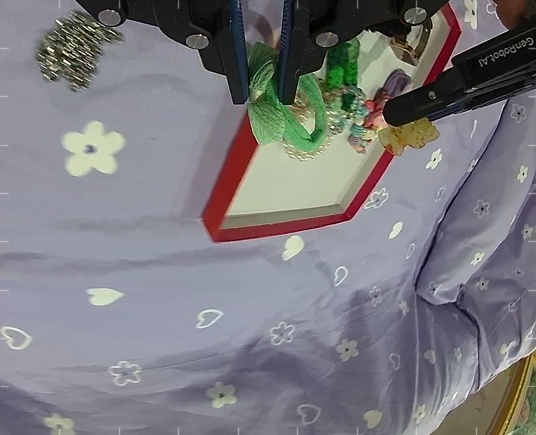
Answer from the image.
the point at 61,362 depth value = 10 in.
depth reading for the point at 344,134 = 11 in.
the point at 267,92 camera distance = 4 in.
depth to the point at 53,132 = 5 in.
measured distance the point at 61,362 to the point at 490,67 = 18 in.
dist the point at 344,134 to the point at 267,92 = 8 in.
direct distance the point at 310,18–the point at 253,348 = 17 in.
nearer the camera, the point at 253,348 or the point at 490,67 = The point at 490,67.
